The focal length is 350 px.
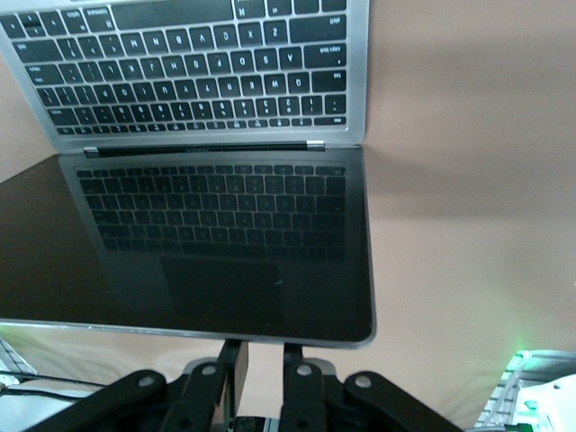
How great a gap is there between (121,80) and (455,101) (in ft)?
0.899

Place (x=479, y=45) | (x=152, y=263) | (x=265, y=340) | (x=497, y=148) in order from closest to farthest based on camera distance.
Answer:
1. (x=265, y=340)
2. (x=152, y=263)
3. (x=479, y=45)
4. (x=497, y=148)

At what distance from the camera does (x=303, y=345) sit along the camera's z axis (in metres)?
0.145

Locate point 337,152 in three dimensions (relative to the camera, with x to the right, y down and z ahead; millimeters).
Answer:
(40, -55, 298)

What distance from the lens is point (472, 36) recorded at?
24.6 cm

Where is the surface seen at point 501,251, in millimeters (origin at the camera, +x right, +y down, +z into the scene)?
(217, 35, 354)

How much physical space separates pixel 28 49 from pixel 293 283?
0.301 meters

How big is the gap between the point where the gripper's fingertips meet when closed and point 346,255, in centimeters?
6.1

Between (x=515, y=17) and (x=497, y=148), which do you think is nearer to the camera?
(x=515, y=17)

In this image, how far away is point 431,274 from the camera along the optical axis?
38.5 cm

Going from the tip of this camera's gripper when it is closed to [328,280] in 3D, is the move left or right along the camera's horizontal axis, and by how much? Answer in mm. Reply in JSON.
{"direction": "right", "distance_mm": 30}

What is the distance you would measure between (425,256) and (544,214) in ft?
0.375

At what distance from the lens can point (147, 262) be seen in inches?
7.67

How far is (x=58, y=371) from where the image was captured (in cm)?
65.6

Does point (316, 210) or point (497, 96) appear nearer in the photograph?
point (316, 210)

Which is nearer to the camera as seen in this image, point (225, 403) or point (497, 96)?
point (225, 403)

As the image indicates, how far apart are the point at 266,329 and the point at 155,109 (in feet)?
0.773

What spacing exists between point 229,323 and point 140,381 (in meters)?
0.051

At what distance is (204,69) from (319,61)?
9.1 cm

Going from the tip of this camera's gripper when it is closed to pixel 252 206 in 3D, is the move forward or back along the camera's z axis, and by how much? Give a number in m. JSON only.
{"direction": "forward", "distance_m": 0.071}

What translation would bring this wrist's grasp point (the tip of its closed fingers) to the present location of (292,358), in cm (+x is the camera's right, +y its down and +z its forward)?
(1.1, -0.8, -3.7)

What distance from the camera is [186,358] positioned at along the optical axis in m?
0.557

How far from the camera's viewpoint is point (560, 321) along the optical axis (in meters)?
0.404

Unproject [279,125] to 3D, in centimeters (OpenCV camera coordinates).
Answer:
(-0.9, -7.9, 29.8)

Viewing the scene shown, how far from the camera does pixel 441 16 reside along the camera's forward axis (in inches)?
9.48

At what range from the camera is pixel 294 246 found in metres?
0.197

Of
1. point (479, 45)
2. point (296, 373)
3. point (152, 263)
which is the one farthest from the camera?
point (479, 45)
